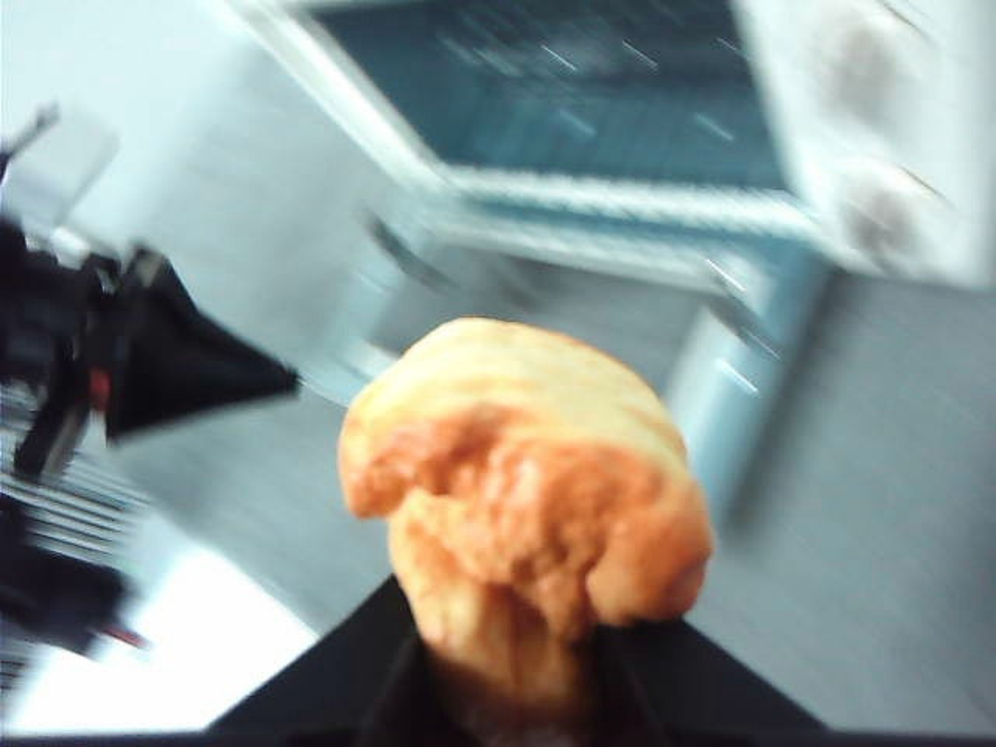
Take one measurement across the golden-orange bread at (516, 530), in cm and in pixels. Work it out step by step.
Actual size ~ 3.9 cm
Endpoints: (403, 589), (684, 445)
Size in pixels = sqrt((684 - 403)**2 + (589 - 445)**2) = 316 px
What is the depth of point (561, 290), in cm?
44.8
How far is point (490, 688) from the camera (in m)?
0.079
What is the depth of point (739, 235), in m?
0.361
